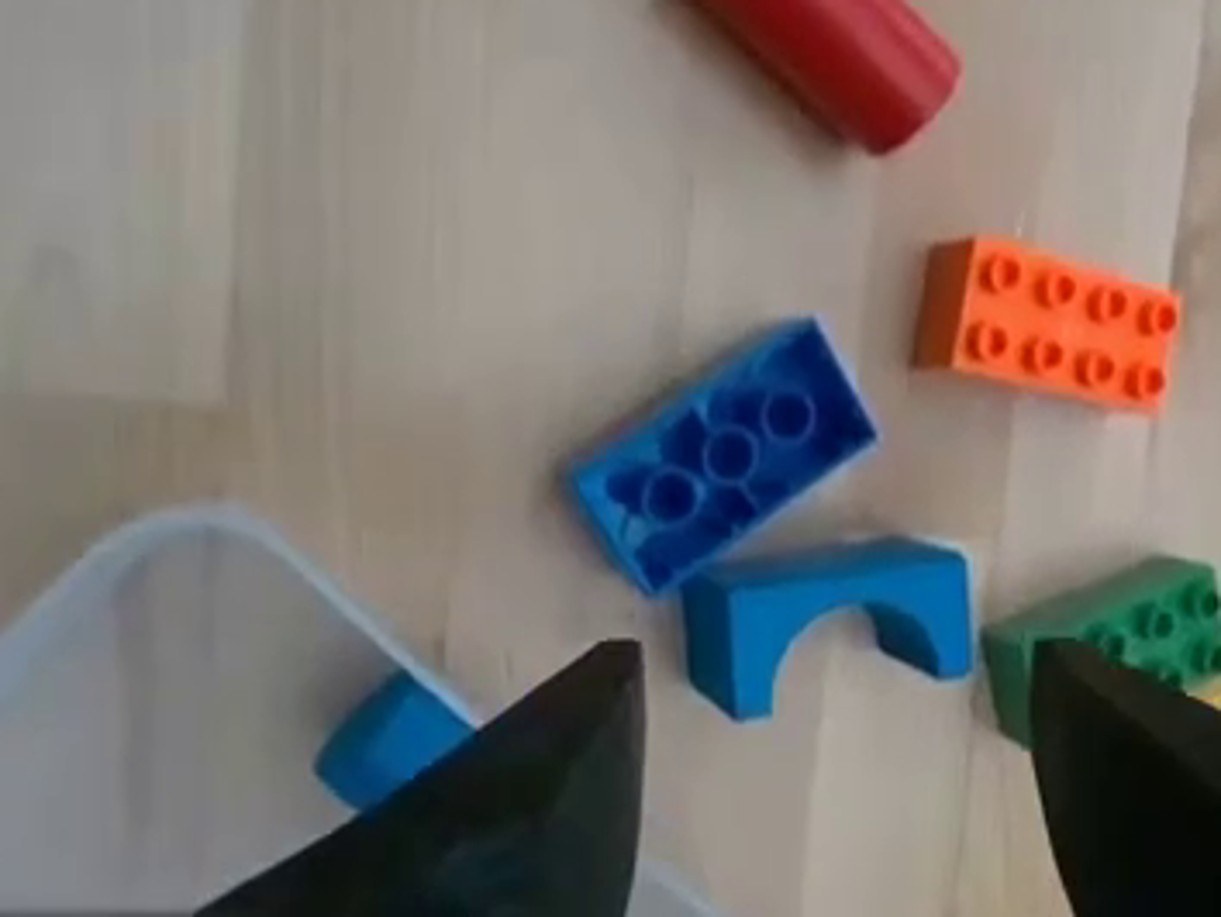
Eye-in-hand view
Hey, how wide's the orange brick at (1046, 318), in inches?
Somewhere near 1.3in.
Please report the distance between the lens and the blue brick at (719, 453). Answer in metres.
Maybe 0.247m.
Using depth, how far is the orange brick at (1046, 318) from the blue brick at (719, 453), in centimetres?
Roughly 8.9cm.
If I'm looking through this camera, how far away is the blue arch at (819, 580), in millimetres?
The camera is 248mm from the blue arch at (819, 580).
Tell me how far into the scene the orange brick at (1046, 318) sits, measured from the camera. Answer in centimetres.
It's roughly 27.1cm from the lens.
